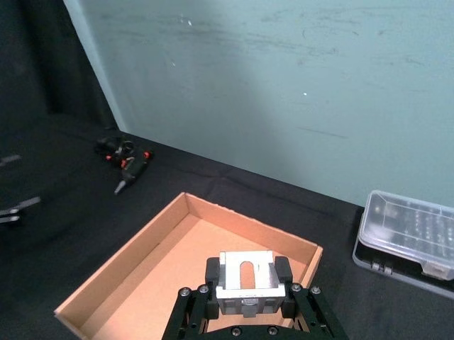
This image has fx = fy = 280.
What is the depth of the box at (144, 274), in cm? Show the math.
True size: about 24.1 cm
Endpoints: (61, 304), (276, 228)
Size in pixels = sqrt((276 - 61)^2 + (304 - 228)^2) = 228 px
Distance = focal length * true size / size in pixels = 280 * 24.1 / 228 = 29.6 cm
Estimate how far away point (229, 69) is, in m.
0.715
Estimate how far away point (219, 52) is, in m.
0.703
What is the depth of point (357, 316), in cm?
28.5
